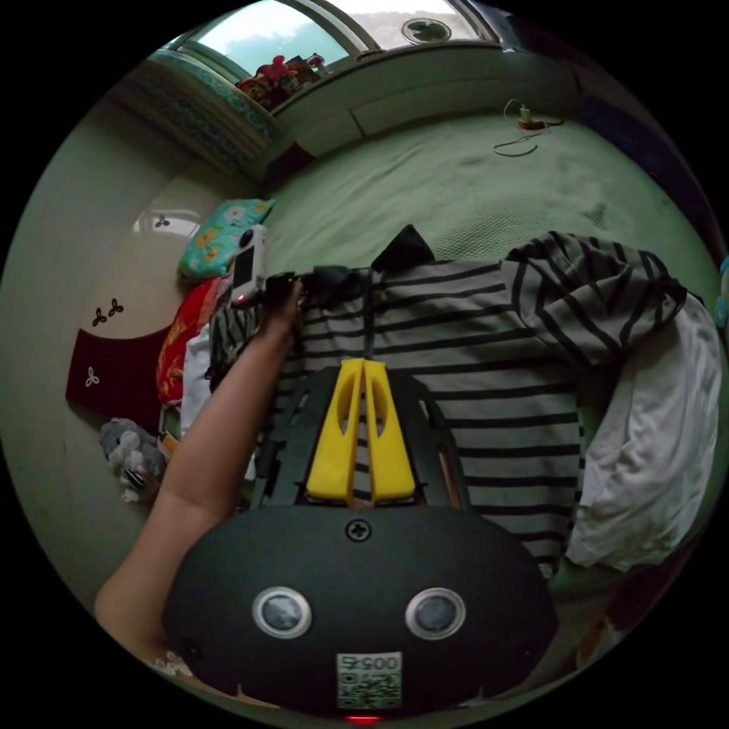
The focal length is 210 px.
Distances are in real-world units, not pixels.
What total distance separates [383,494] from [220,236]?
4.043 feet

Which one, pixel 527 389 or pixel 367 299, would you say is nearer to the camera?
pixel 527 389

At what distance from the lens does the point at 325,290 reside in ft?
1.241

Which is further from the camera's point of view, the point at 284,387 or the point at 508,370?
the point at 284,387

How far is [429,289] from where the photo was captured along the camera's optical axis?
30.3 cm

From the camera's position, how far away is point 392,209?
0.436m

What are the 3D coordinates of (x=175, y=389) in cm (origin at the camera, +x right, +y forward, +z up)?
(-75.1, 63.4, -8.8)

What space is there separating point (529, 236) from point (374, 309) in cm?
30.9

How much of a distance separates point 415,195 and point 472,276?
0.332 metres

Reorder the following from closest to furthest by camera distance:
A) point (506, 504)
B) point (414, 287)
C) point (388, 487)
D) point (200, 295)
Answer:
point (388, 487), point (506, 504), point (414, 287), point (200, 295)

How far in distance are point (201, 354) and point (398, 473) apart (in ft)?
2.013

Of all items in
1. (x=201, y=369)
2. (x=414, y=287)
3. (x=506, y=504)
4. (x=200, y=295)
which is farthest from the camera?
(x=200, y=295)

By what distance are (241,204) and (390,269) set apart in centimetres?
114.9

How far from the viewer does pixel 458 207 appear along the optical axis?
34.7 centimetres

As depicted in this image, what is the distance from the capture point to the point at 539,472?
7.19 inches

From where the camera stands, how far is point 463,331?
10.48 inches

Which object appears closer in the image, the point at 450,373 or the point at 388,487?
the point at 388,487

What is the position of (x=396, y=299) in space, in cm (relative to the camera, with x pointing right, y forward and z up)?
(4.7, 32.7, 10.8)

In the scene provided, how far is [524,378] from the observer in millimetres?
217

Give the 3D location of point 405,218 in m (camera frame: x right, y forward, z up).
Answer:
(0.089, 0.404, 0.334)

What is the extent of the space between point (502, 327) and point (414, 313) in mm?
127

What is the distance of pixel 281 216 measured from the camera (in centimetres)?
79.0

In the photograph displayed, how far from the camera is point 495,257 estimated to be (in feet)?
0.925
